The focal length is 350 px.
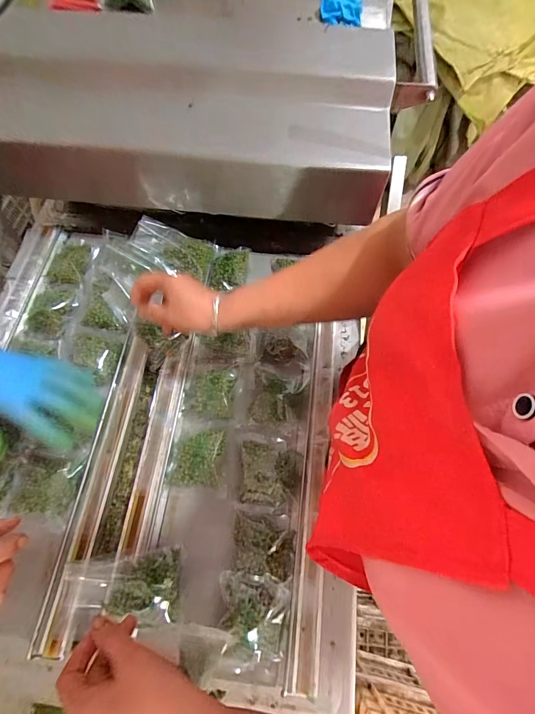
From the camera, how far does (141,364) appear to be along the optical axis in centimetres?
52.5

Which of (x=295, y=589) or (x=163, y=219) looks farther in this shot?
(x=163, y=219)

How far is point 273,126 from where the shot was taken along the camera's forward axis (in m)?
0.495

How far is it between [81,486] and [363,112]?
2.142 ft

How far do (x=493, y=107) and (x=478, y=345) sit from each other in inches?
66.07

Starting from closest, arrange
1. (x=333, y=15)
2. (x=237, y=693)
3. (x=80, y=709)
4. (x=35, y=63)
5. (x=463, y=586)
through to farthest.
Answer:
(x=463, y=586), (x=80, y=709), (x=237, y=693), (x=35, y=63), (x=333, y=15)

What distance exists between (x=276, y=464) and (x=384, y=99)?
20.98 inches

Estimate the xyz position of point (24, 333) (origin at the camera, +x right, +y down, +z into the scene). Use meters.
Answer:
(-0.385, -0.038, 0.555)

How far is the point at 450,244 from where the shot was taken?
210 millimetres

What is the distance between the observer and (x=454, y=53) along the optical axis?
1.192m

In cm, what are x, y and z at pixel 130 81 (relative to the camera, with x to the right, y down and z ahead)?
(-20.6, -41.3, 52.6)

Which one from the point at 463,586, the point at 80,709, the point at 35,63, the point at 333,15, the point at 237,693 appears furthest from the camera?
the point at 333,15

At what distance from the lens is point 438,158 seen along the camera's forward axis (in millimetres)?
1716

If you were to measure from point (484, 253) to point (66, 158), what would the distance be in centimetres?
55.5

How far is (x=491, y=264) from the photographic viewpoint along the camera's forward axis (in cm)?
17.9

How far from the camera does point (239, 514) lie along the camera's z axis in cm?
44.8

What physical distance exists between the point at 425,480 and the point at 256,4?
2.869ft

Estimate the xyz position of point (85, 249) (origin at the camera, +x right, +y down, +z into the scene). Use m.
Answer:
(-0.311, -0.184, 0.600)

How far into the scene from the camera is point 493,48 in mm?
1201

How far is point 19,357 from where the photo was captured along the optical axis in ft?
1.389

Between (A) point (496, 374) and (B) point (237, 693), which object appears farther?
(B) point (237, 693)

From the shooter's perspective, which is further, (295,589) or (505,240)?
(295,589)

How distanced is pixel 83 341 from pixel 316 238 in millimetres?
448
